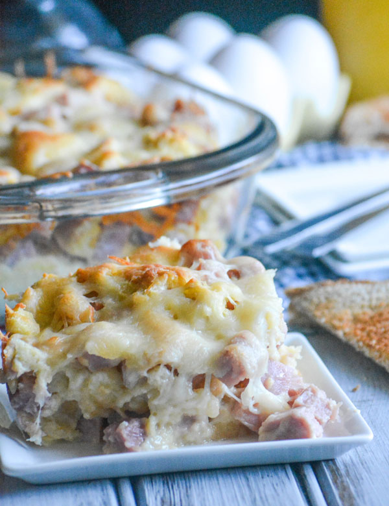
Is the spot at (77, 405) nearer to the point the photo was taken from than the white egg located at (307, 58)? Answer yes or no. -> yes
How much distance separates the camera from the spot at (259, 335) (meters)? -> 0.222
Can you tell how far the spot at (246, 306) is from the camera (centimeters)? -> 22.6
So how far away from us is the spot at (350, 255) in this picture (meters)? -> 0.315
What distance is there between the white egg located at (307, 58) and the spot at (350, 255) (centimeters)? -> 18.2
